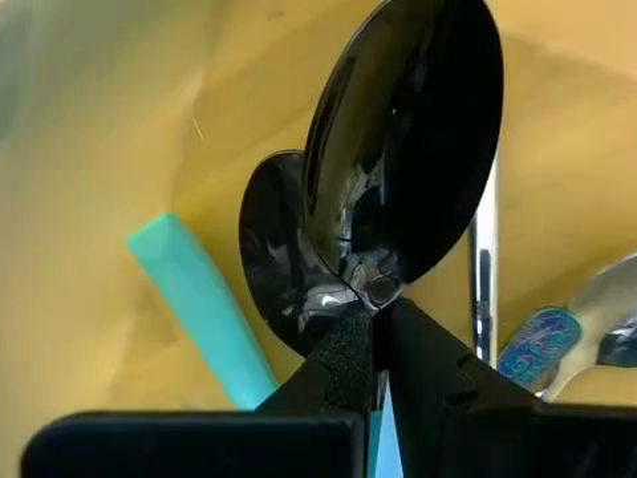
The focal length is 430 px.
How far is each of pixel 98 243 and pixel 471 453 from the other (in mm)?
140

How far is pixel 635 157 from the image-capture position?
114mm

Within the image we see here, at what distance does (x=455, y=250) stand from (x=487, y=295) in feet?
0.06

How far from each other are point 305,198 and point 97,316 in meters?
0.10

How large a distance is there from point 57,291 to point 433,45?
0.15 m

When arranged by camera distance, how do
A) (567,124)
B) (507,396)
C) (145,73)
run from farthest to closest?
1. (145,73)
2. (567,124)
3. (507,396)

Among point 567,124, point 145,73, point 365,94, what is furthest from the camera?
point 145,73

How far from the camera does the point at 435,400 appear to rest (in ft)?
0.20

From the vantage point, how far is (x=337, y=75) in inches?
3.83

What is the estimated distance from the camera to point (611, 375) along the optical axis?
12.5 centimetres

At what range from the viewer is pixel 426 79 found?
0.305ft

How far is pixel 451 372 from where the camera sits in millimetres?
67

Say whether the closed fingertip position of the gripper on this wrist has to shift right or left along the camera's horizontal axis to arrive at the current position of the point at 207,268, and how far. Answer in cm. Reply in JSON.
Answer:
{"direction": "left", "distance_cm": 4.8}

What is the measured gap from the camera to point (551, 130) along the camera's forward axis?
0.12 m

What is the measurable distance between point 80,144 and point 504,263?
142 millimetres

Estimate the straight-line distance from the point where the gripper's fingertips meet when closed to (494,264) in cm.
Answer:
4.4

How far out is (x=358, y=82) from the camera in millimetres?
96

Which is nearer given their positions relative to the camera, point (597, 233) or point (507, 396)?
point (507, 396)

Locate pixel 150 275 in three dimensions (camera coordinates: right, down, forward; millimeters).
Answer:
(-51, 11, 133)

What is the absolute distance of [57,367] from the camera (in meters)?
0.16

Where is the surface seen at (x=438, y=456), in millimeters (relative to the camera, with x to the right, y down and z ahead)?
(17, 31, 60)

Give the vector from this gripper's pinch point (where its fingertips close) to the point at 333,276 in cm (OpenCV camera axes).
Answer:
(-1.0, -1.0, 0.6)

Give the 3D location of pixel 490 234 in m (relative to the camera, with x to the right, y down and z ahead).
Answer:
(0.051, -0.001, 0.125)

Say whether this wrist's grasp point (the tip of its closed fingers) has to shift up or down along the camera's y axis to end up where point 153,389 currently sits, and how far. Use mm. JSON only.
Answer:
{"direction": "down", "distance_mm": 36}

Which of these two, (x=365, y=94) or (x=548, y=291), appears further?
(x=548, y=291)

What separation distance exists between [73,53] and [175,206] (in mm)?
59
